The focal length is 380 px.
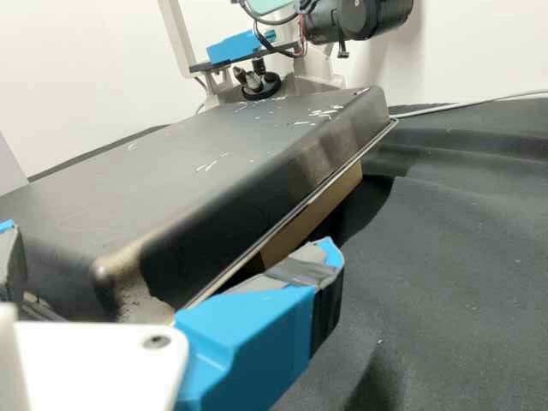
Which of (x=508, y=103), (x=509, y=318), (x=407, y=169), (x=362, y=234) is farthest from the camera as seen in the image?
(x=508, y=103)

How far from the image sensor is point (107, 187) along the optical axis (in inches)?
11.91

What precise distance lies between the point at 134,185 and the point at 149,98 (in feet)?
3.474

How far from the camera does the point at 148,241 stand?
199mm

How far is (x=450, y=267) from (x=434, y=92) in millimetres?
496

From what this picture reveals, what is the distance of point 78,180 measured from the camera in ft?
1.145

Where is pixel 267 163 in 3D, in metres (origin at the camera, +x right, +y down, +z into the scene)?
(-0.003, -0.031, 0.271)

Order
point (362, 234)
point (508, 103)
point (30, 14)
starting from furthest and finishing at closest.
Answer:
point (30, 14) > point (508, 103) > point (362, 234)

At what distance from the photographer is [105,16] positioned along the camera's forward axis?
3.873 ft

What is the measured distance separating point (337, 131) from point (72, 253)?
23.0 cm

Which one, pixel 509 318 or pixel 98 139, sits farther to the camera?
pixel 98 139

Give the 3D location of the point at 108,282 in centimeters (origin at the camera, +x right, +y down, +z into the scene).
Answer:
(-7.7, 3.6, 18.3)

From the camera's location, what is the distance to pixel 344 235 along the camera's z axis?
370 mm

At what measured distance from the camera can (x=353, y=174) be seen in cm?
45.2

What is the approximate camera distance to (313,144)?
310 millimetres

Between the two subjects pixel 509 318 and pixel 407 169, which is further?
pixel 407 169

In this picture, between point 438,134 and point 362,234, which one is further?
point 438,134

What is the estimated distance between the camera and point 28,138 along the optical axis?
3.516ft

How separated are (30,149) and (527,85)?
116.9 centimetres

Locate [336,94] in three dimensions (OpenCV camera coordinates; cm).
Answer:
(7.0, -12.2, 41.8)

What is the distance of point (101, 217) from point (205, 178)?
0.070m

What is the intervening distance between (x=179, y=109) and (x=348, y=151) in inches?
38.12

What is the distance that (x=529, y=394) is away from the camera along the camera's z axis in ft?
0.641
